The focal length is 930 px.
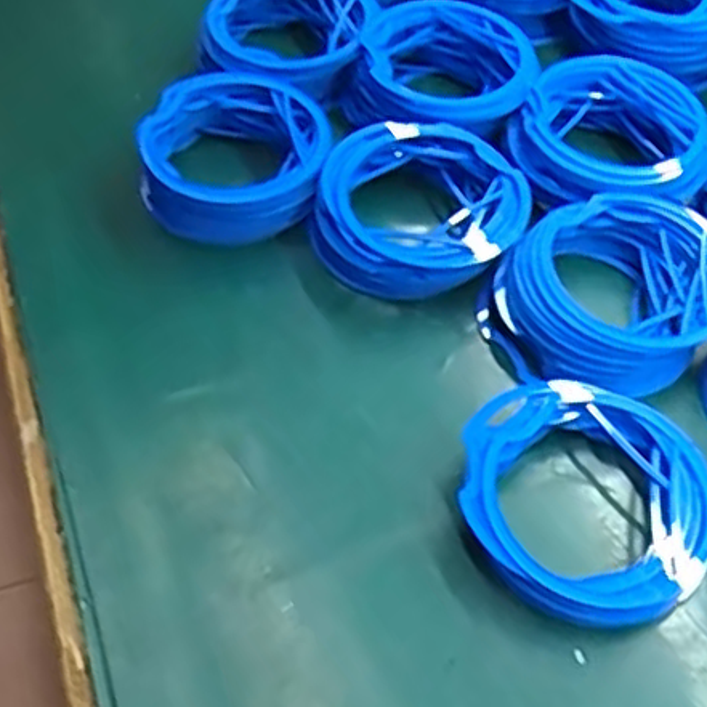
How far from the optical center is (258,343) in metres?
0.436

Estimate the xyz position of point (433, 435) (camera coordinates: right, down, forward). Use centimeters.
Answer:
(3.6, 3.7, 41.6)

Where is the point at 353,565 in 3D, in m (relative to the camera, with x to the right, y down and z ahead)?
(0.000, 0.085, 0.379)

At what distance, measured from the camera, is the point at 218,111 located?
51.1 centimetres

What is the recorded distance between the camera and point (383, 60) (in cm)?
51.6

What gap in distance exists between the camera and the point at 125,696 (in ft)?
1.127

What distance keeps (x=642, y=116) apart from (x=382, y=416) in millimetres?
236

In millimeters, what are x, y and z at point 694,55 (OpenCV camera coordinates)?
(206, -180, 546)

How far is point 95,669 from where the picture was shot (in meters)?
0.348

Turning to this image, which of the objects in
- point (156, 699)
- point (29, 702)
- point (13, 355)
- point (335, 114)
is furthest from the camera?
point (29, 702)

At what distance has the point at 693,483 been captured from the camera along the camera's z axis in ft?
1.241

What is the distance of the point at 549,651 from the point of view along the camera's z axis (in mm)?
362

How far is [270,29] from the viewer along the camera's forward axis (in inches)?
22.89

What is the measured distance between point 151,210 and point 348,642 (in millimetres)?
234

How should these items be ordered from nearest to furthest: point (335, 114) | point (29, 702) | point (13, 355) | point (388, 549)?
point (388, 549) → point (13, 355) → point (335, 114) → point (29, 702)

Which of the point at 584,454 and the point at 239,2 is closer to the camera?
the point at 584,454

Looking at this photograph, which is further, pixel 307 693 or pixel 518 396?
pixel 518 396

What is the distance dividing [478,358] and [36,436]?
20.5 centimetres

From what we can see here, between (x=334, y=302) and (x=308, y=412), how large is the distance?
63 millimetres

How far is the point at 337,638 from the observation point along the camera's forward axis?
1.185ft

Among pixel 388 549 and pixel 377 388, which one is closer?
pixel 388 549

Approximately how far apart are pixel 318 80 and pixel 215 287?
0.481 feet

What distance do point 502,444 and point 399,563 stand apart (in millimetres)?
64
